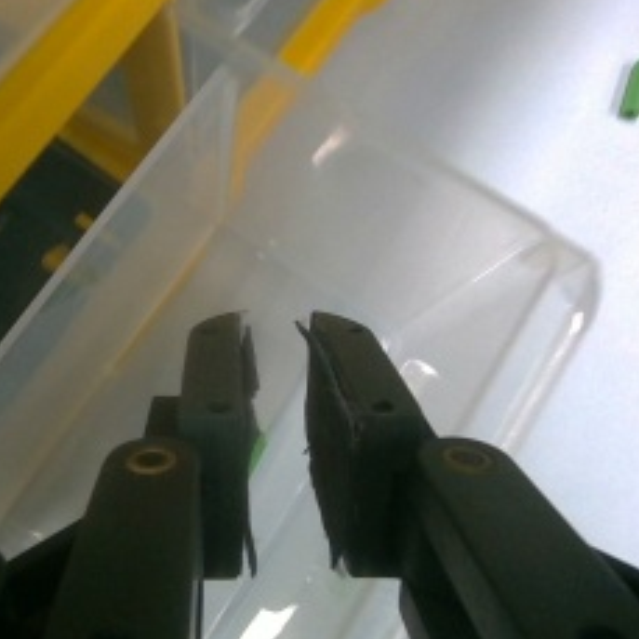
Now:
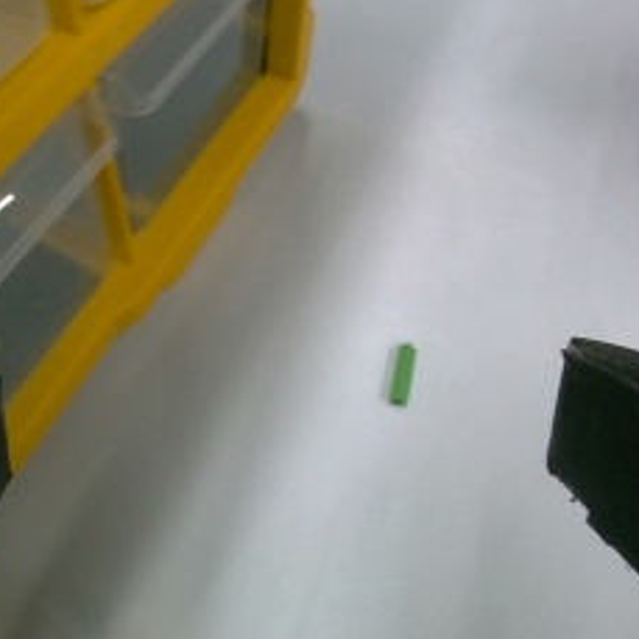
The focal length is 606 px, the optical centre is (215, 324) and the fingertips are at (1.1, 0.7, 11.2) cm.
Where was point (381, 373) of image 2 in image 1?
[612, 89]
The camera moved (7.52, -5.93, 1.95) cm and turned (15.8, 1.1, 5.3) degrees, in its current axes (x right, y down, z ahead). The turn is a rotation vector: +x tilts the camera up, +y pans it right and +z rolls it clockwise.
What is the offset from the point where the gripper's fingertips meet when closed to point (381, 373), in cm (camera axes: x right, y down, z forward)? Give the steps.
Same point in image 1: (612, 89)
Lens distortion: small
Without the rotation = (612, 89) rotated by (-15.8, -1.1, -5.3) degrees = (555, 237)
Parallax in x = 555 - 381 = 174 px
Pixels from centre = 555 - 215 = 340 px
Depth = (focal length * move right - pixels from centre * move ahead) / parallax = (606 * 7.52 - 340 * 1.95) / 174 = (4557.12 - 663) / 174 = 3894.12 / 174 = 22.4 cm
Right of the camera = (x - centre x) * depth / focal length = (381 - 215) * 22.4 / 606 = 6.1 cm
Down from the camera = (y - centre y) * depth / focal length = (373 - 324) * 22.4 / 606 = 1.8 cm
Offset = (right, down, depth) - fingertips = (6.1, 1.8, 22.4) - (1.1, 0.7, 11.2) = (5.0, 1.1, 11.2) cm
Between the fingers? no
